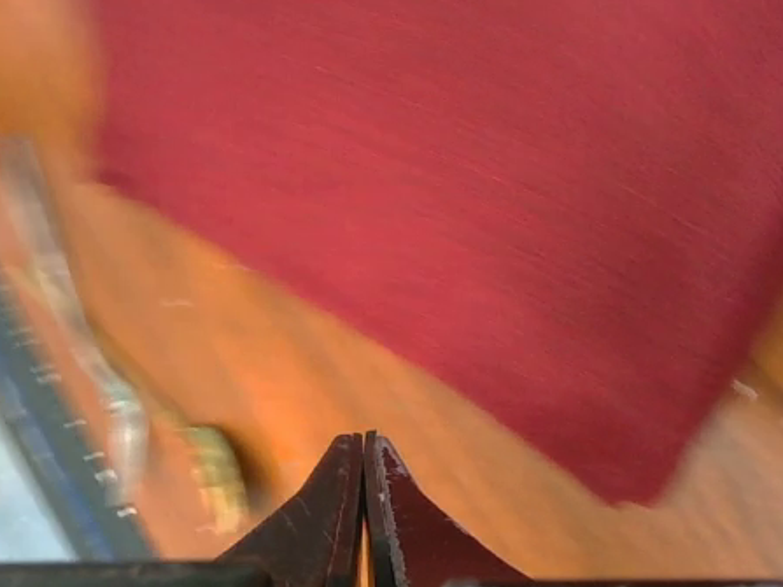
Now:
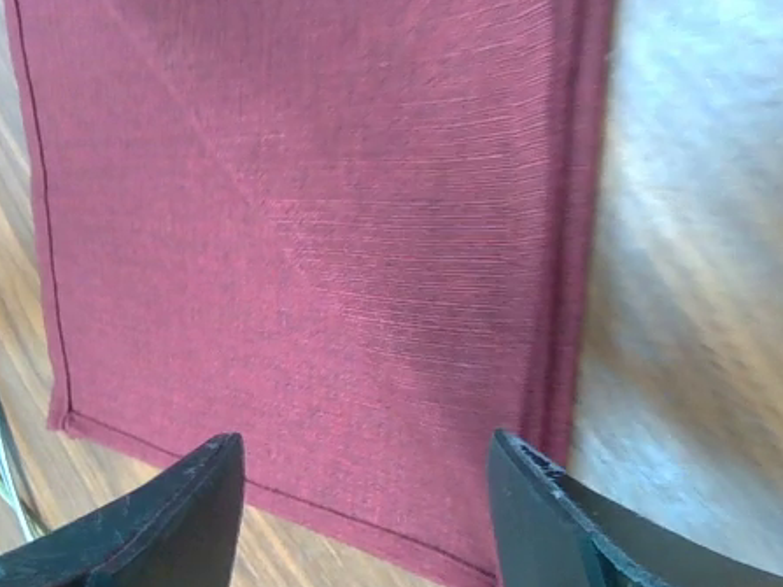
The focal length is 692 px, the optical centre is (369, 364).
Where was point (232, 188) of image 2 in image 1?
out of view
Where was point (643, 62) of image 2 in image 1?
out of view
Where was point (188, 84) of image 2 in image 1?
out of view
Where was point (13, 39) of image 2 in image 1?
out of view
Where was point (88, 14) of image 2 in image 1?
out of view
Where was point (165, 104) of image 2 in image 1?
out of view
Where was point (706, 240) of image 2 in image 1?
out of view
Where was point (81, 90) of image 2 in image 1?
out of view
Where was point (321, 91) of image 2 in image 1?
out of view
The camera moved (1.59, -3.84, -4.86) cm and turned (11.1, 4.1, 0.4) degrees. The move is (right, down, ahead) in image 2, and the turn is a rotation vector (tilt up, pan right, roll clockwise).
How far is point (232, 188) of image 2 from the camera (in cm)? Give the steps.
In image 1: out of view, so can't triangulate
Depth by eye: about 24.0 cm
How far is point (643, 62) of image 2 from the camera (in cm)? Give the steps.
In image 1: out of view, so can't triangulate
Depth by eye: about 15.8 cm
